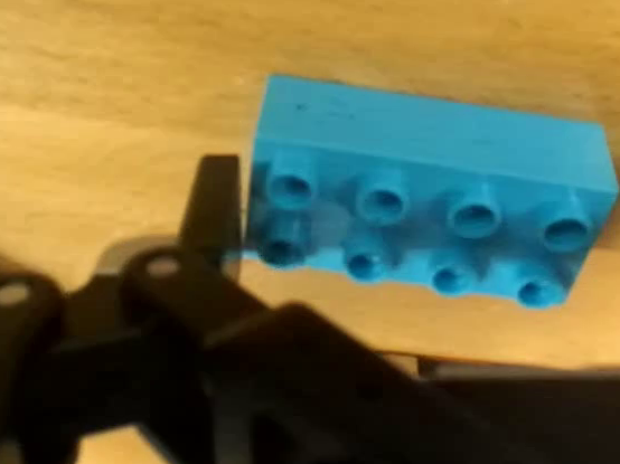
To fix the centring error on the light-blue studded brick at [434, 136], should the camera be rotated right or left?
Right
Which way should the camera turn, right or left, for the light-blue studded brick at [434, 136] to leave the frame before whatever is at the centre of the current view does?
Left
